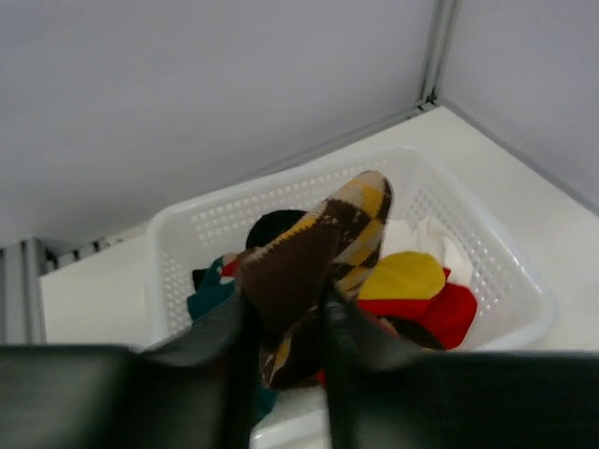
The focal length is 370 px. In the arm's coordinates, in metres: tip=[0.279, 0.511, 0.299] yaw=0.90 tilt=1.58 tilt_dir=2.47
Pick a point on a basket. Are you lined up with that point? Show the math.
Basket: pixel (194, 231)
Where the gripper would land if it went straight down: (308, 429)
Gap right in the picture: about -0.129 m
Gap up in the picture: about 0.194 m
Picture right, in the arm's axes = (cos(yaw), sin(yaw)) = (cos(0.90), sin(0.90)) = (0.622, 0.783)
Picture up, in the arm's axes = (-sin(yaw), cos(yaw)) = (-0.783, 0.622)
Move = gap right * picture right + gap up * picture up = -0.129 * (0.622, 0.783) + 0.194 * (-0.783, 0.622) = (-0.232, 0.020) m
New position = tip + move = (0.279, 0.511) + (-0.232, 0.020) = (0.047, 0.531) m
Length of the move = sqrt((-0.232)^2 + 0.020^2) = 0.233 m
Lined up (within 0.02 m)? 0.233 >= 0.02, so no
